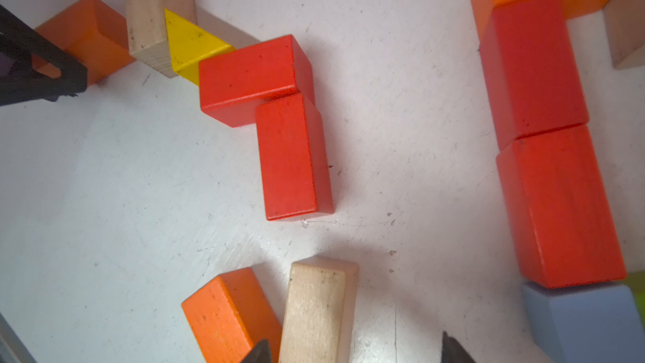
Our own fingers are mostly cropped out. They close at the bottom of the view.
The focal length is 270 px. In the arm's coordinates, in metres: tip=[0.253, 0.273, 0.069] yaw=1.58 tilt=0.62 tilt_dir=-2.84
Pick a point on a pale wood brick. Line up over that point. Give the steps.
Pale wood brick: at (316, 331)
Spot straight below the gripper: (382, 310)
Offset right in the image ~ -0.028 m
Offset up in the image ~ -0.005 m
Image right, in the arm's axes = (cos(yaw), sin(yaw)) = (cos(1.58), sin(1.58)) = (-0.009, 1.000)
Image up, in the arm's axes = (-sin(yaw), cos(yaw)) = (-1.000, -0.009)
Move = offset right * image right + offset up * image up = -0.028 * (-0.009, 1.000) + (-0.005) * (-1.000, -0.009) = (0.005, -0.028) m
Goal = tip + move = (0.253, 0.273) + (0.005, -0.028) = (0.258, 0.245) m
Length of the move = sqrt(0.005**2 + (-0.028)**2) = 0.028 m
Lined up before the move (within 0.02 m)? 0.028 >= 0.02, so no
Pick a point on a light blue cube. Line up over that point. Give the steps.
Light blue cube: at (587, 327)
Spot straight below the gripper: (382, 310)
Offset right in the image ~ 0.085 m
Offset up in the image ~ 0.006 m (measured in the arm's xy plane; from this camera angle, the point appears below the landing spot)
Image right, in the arm's axes = (cos(yaw), sin(yaw)) = (cos(1.58), sin(1.58)) = (-0.009, 1.000)
Image up, in the arm's axes = (-sin(yaw), cos(yaw)) = (-1.000, -0.009)
Move = offset right * image right + offset up * image up = 0.085 * (-0.009, 1.000) + 0.006 * (-1.000, -0.009) = (-0.007, 0.085) m
Goal = tip + move = (0.253, 0.273) + (-0.007, 0.085) = (0.246, 0.358) m
Length of the move = sqrt((-0.007)**2 + 0.085**2) = 0.085 m
Lined up before the move (within 0.02 m)? 0.085 >= 0.02, so no
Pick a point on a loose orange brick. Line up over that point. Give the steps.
Loose orange brick: at (230, 327)
Spot straight below the gripper: (382, 310)
Offset right in the image ~ -0.077 m
Offset up in the image ~ -0.006 m
Image right, in the arm's axes = (cos(yaw), sin(yaw)) = (cos(1.58), sin(1.58)) = (-0.009, 1.000)
Image up, in the arm's axes = (-sin(yaw), cos(yaw)) = (-1.000, -0.009)
Move = offset right * image right + offset up * image up = -0.077 * (-0.009, 1.000) + (-0.006) * (-1.000, -0.009) = (0.007, -0.077) m
Goal = tip + move = (0.253, 0.273) + (0.007, -0.077) = (0.260, 0.196) m
Length of the move = sqrt(0.007**2 + (-0.077)**2) = 0.077 m
Lined up before the move (within 0.02 m)? 0.077 >= 0.02, so no
